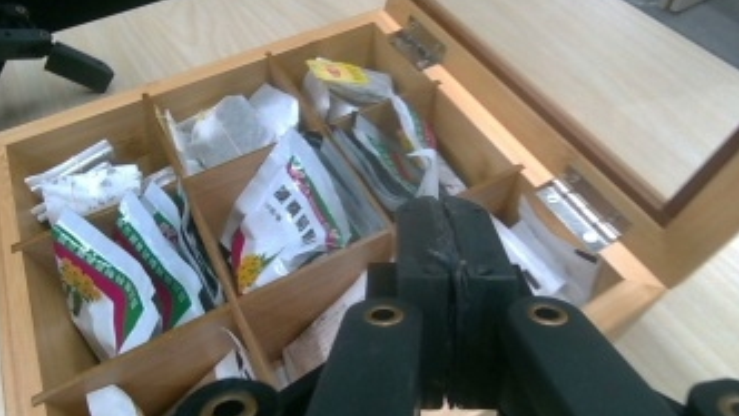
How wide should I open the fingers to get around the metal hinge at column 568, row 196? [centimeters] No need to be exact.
2 cm.

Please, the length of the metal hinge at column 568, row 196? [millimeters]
37 mm.

